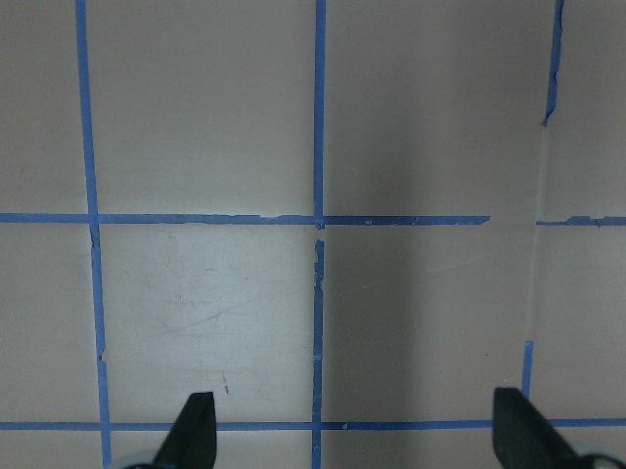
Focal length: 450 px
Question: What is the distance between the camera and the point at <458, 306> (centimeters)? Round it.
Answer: roughly 51 centimetres

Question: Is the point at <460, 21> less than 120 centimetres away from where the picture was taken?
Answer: yes

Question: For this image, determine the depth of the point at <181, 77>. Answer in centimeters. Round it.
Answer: roughly 46 centimetres

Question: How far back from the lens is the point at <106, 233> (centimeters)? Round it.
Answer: roughly 48 centimetres

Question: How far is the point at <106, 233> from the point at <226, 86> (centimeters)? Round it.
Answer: roughly 20 centimetres

